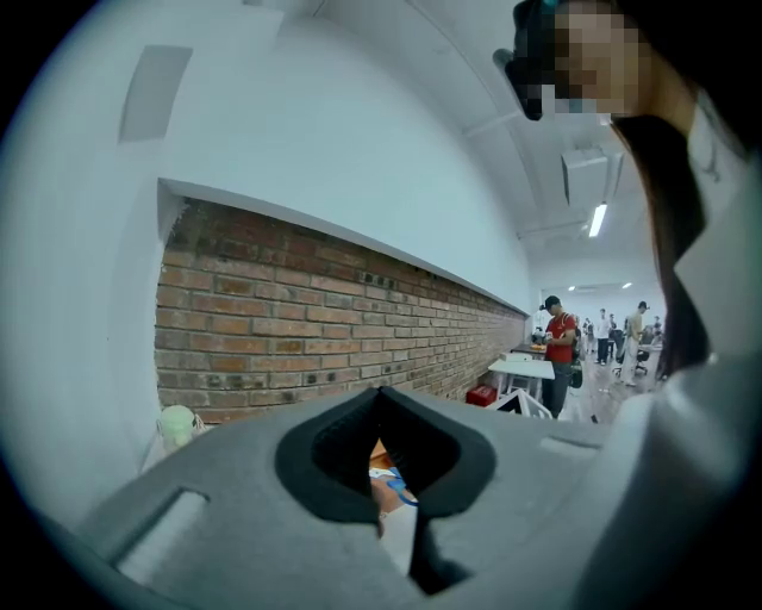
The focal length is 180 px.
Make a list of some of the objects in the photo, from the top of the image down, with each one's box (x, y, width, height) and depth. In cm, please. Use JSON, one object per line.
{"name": "white table", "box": [487, 359, 68, 58], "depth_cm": 147.7}
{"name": "red box", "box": [467, 385, 29, 22], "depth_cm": 139.3}

